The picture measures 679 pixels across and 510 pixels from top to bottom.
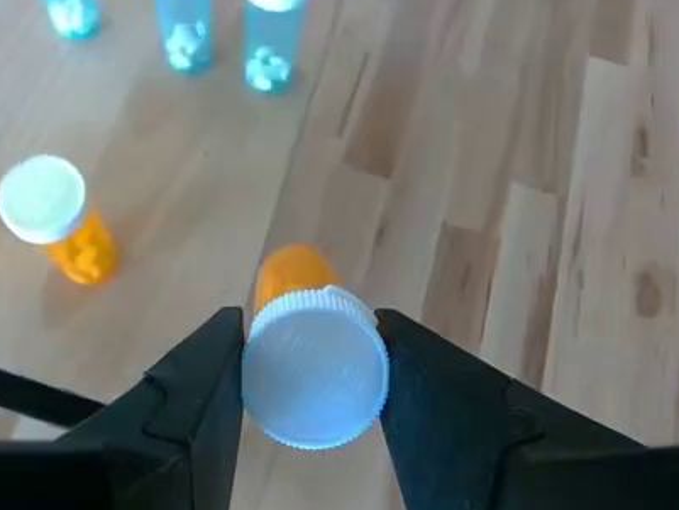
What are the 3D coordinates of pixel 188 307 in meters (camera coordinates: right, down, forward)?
(-0.061, 0.021, 0.216)

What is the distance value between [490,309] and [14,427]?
12.71 inches

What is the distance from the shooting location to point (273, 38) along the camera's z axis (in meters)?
0.221

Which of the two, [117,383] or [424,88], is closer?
[117,383]

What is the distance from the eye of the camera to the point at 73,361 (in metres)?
0.201

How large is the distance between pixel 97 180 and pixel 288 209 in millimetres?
185

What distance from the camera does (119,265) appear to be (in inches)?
8.49

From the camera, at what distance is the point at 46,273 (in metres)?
0.209

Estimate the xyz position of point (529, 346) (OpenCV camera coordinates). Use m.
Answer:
(0.128, 0.062, 0.395)

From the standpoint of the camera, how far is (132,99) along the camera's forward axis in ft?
0.790

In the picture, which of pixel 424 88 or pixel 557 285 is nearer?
pixel 557 285

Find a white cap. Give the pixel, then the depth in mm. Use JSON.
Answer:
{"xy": [305, 360], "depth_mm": 92}

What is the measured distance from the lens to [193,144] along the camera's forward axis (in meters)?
0.239

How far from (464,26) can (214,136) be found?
324mm

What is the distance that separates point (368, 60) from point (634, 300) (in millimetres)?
269

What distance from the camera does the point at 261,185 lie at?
9.40 inches

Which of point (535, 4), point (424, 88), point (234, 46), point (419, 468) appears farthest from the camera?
point (535, 4)

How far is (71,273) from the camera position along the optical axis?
19.8 cm
